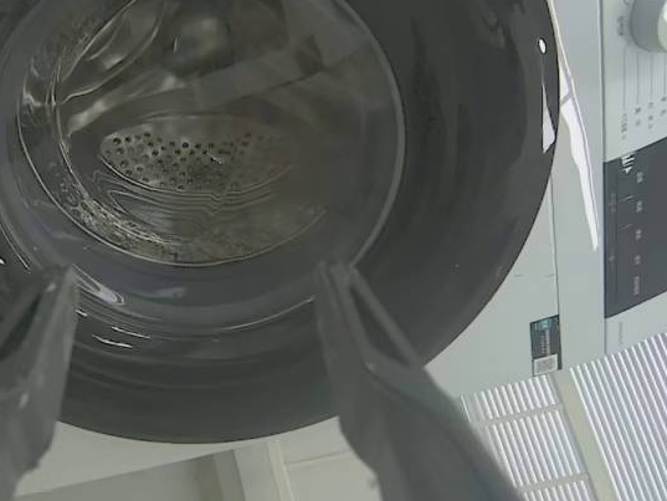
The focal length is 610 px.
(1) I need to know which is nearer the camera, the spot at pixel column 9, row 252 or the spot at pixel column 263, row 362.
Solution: the spot at pixel column 9, row 252
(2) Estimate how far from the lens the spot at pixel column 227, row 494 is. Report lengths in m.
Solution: 1.882 meters
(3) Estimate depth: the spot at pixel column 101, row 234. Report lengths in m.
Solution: 0.506 meters
